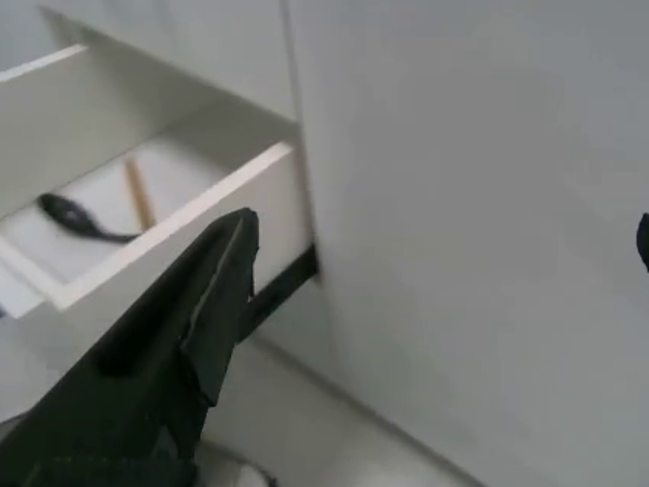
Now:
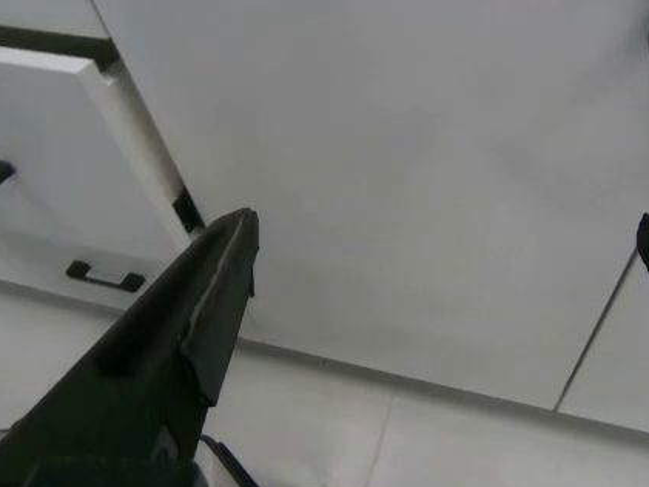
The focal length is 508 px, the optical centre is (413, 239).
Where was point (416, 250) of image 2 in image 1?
[507, 376]
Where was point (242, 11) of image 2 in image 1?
[421, 147]
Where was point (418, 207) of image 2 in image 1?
[522, 344]
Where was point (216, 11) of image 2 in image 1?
[398, 139]
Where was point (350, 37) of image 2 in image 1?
[510, 198]
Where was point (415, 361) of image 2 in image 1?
[470, 461]
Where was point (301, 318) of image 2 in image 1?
[377, 383]
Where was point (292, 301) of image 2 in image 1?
[375, 367]
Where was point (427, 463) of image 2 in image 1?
out of view
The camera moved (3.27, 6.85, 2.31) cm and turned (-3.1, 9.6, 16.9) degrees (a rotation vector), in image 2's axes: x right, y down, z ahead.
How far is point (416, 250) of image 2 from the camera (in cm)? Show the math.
Same point in image 1: (507, 376)
Lens distortion: small
Without the rotation = (507, 376) rotated by (3.1, -9.6, -16.9) degrees = (452, 325)
Parallax in y = 325 - 250 = 75 px
Pixels from centre = 325 - 239 = 86 px
Depth = (focal length * move down - pixels from centre * move ahead) / parallax = (508 * 6.85 - 86 * 2.31) / 75 = (3479.8 - 198.66) / 75 = 3281.14 / 75 = 43.7 cm
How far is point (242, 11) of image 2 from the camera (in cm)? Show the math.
Same point in image 1: (421, 147)
Lens distortion: small
Without the rotation = (421, 147) rotated by (3.1, -9.6, -16.9) degrees = (304, 131)
Parallax in y = 131 - 11 = 120 px
Pixels from centre = 131 - 239 = -108 px
Depth = (focal length * move down - pixels from centre * move ahead) / parallax = (508 * 6.85 - (-108) * 2.31) / 120 = (3479.8 - (-249.48)) / 120 = 3729.28 / 120 = 31.1 cm
